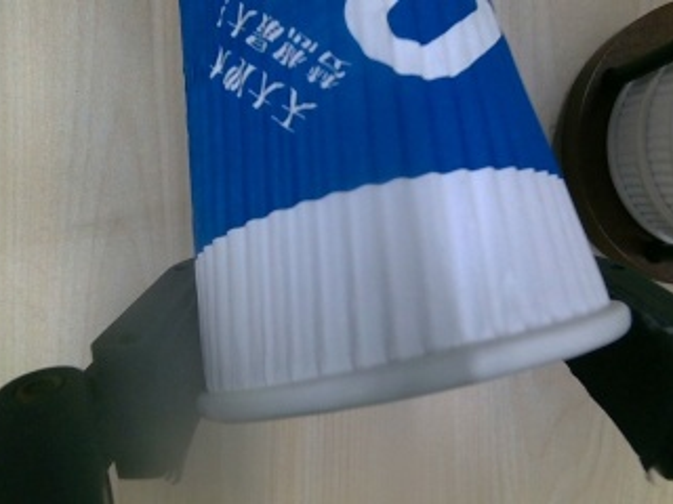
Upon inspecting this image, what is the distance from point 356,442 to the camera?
7.12 inches

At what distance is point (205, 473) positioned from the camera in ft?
0.590

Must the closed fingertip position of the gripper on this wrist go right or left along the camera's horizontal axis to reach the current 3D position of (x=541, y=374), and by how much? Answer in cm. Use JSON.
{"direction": "right", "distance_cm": 7.0}

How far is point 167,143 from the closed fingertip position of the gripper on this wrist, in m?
0.104

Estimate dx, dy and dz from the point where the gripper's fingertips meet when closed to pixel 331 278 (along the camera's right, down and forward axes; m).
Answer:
(-0.013, -0.003, -0.062)

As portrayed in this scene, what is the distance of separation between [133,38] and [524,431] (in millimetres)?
212

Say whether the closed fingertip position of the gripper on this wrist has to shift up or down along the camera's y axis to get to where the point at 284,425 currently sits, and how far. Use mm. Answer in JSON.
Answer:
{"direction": "down", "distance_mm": 62}

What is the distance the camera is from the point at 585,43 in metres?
0.170

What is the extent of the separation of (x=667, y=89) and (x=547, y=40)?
51 mm

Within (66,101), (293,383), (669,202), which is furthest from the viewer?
(66,101)

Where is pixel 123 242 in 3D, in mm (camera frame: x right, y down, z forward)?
(-79, -3, 171)

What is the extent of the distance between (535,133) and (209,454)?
0.171 m

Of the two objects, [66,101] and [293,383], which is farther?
[66,101]

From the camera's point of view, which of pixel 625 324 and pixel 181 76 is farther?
pixel 181 76

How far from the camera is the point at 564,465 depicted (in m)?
0.185

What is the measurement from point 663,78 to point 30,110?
21.3 cm

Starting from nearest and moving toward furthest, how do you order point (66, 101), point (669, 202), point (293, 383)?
1. point (293, 383)
2. point (669, 202)
3. point (66, 101)

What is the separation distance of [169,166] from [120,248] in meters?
0.035

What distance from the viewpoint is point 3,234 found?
0.557 feet

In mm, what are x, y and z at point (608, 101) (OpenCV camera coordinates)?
(99, -54, 161)

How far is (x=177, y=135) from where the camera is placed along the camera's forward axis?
168 mm

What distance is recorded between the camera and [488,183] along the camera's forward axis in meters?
0.052

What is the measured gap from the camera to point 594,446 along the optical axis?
0.605 ft

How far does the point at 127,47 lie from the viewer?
165 millimetres

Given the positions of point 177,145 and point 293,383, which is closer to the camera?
point 293,383

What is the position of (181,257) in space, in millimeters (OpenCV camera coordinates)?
(-58, 2, 172)

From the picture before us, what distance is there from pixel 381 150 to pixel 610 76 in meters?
0.150
